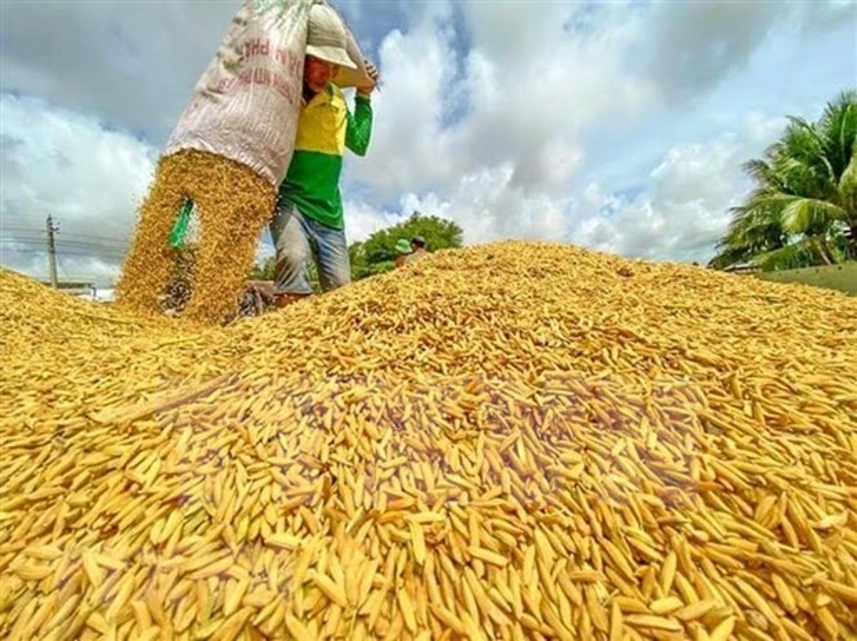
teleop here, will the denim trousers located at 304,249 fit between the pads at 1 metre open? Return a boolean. True
